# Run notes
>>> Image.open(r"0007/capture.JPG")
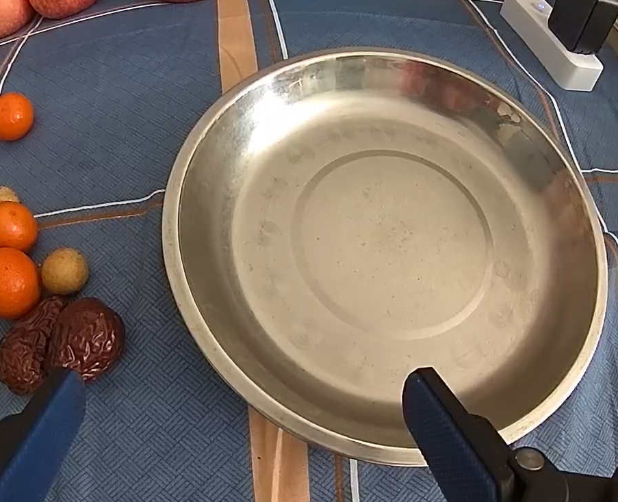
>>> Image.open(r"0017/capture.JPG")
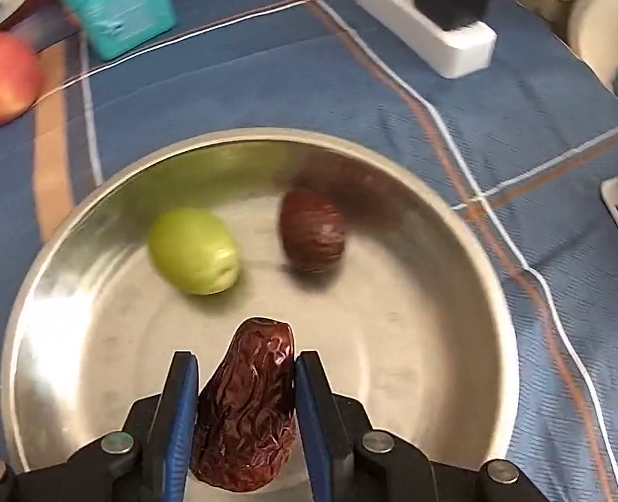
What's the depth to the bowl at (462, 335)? roughly 17.3cm
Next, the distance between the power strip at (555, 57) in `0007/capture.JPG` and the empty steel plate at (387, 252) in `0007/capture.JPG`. roughly 24.8cm
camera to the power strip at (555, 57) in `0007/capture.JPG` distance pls roughly 28.4cm
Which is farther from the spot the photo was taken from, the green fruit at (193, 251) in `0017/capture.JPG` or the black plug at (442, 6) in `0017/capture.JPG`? the black plug
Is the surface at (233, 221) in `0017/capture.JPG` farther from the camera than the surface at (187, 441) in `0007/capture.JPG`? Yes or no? yes
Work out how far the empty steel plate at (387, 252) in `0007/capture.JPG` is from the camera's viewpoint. roughly 21.3cm
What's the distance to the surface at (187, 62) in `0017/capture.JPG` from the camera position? roughly 26.6cm
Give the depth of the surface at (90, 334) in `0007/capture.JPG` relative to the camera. roughly 15.7cm
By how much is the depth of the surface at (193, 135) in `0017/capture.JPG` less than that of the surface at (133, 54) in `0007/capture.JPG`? 3.8cm
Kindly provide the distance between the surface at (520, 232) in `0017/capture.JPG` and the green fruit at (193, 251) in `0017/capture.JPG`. roughly 16.9cm
